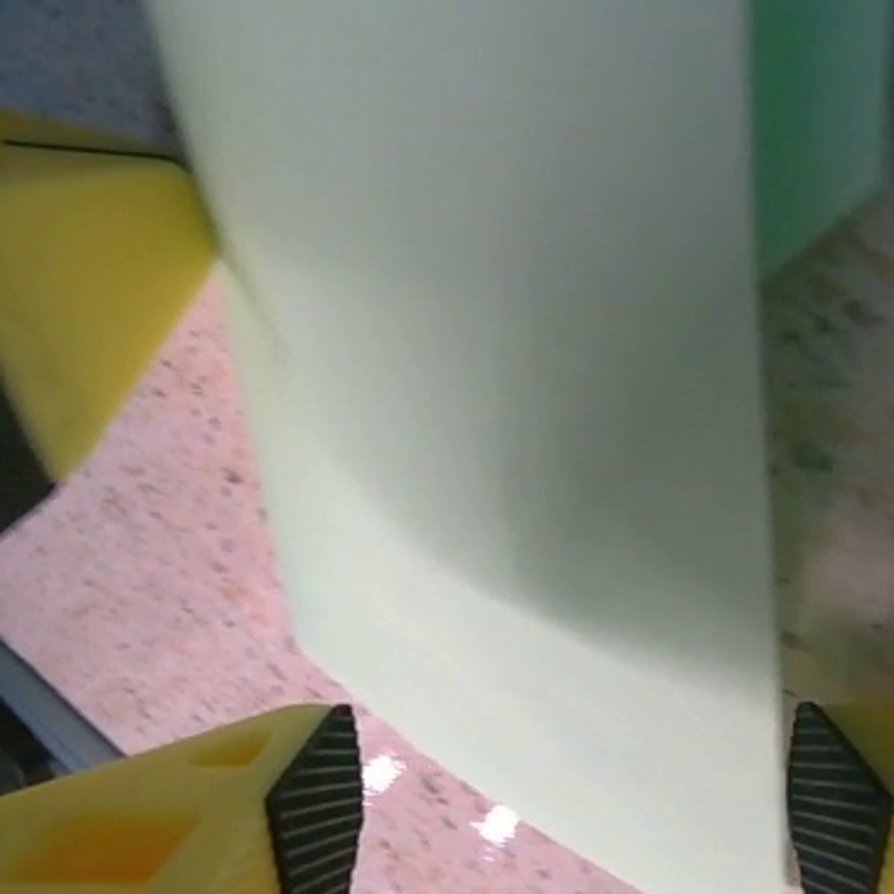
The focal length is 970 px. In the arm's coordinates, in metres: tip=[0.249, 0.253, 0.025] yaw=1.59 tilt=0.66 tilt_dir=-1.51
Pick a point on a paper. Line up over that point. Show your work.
Paper: pixel (449, 23)
Going straight down, the gripper lands at: (676, 645)
Offset right in the picture: about -0.027 m
Offset up in the picture: about 0.063 m
Picture right, in the arm's axes = (cos(yaw), sin(yaw)) = (cos(1.59), sin(1.59)) = (-0.019, 1.000)
Picture up, in the arm's axes = (-sin(yaw), cos(yaw)) = (-1.000, -0.019)
Move = offset right * picture right + offset up * picture up = -0.027 * (-0.019, 1.000) + 0.063 * (-1.000, -0.019) = (-0.062, -0.028) m
Goal = tip + move = (0.249, 0.253) + (-0.062, -0.028) = (0.187, 0.225) m
Length of the move = sqrt((-0.062)^2 + (-0.028)^2) = 0.068 m
Lined up before moving (within 0.02 m)? 0.068 >= 0.02, so no
